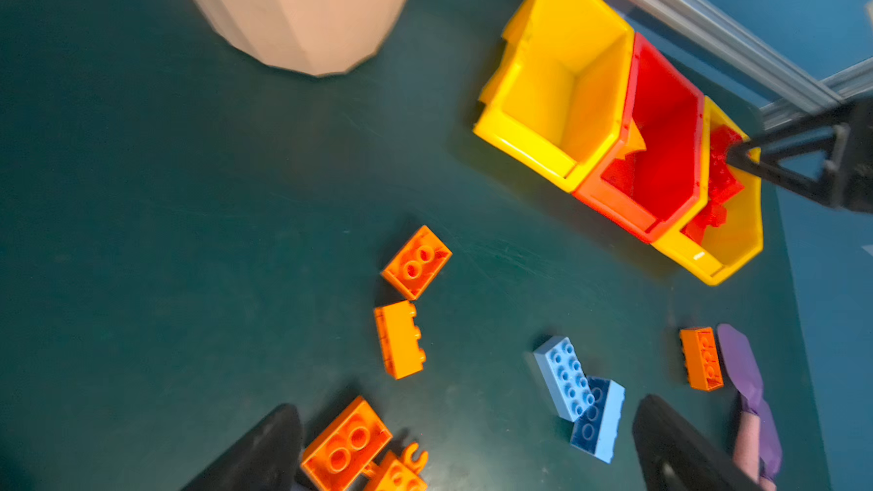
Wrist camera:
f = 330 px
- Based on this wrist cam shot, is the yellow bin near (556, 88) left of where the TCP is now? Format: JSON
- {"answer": false}
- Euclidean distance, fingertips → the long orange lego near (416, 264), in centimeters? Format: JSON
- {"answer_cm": 17.4}
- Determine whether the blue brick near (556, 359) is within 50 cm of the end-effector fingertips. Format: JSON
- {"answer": true}
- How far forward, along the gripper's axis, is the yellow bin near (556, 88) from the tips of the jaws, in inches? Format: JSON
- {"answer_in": 14.1}
